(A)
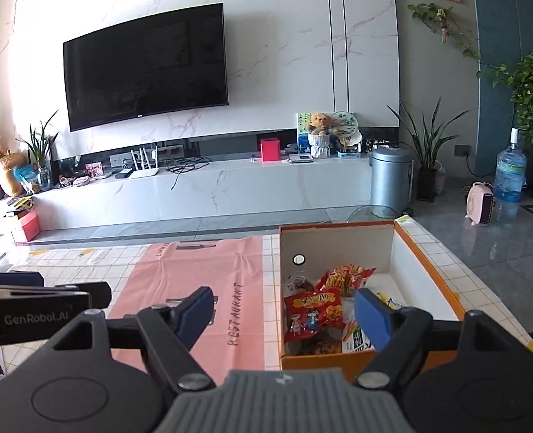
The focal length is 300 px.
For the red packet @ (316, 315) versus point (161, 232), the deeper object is point (161, 232).
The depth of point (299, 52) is 1.84 m.
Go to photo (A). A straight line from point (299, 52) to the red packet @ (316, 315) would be 1.91 m long.
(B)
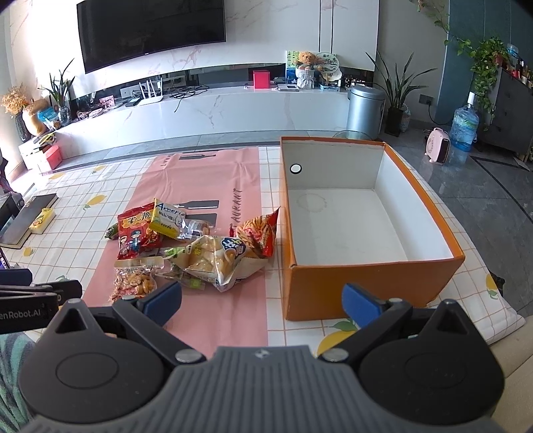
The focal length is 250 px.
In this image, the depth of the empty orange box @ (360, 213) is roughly 0.46 m.
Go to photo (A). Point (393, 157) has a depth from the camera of 1.67 m.
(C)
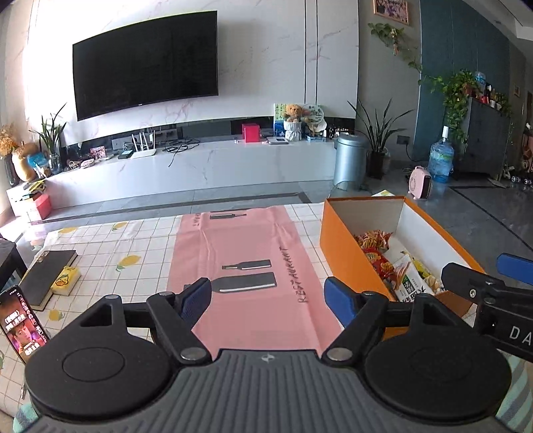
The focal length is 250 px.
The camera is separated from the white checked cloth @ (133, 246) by 0.56 m.
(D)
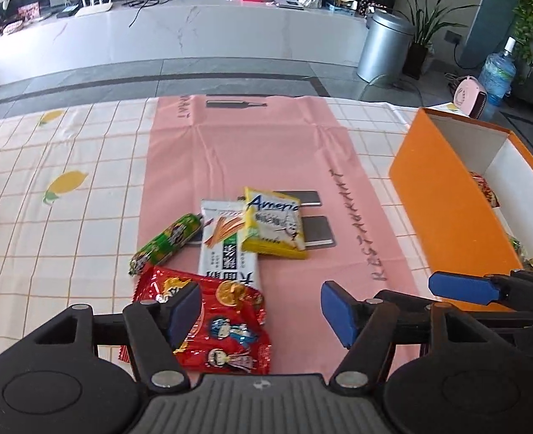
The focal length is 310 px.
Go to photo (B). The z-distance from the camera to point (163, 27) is 1.30 m.
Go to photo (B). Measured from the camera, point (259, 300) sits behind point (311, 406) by 0.30 m.
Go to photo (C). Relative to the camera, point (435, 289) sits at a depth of 0.34 m.
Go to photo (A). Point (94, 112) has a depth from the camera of 1.86 m.
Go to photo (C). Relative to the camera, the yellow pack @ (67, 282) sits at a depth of 0.40 m.
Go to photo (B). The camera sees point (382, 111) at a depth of 1.51 m.
